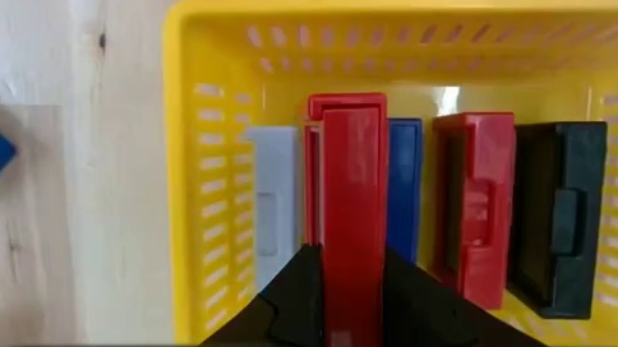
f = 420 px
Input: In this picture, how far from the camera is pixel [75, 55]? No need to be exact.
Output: approx. 0.17m
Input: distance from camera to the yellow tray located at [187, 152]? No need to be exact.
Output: approx. 0.11m
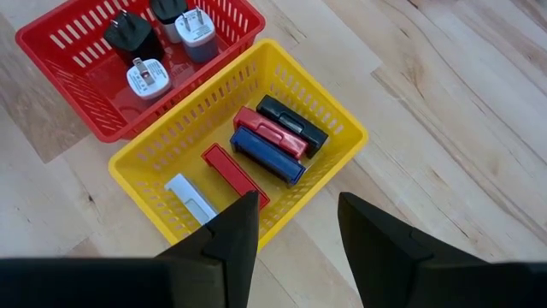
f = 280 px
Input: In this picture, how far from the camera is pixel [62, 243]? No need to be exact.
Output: approx. 0.23m
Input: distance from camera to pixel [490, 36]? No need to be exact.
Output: approx. 0.31m
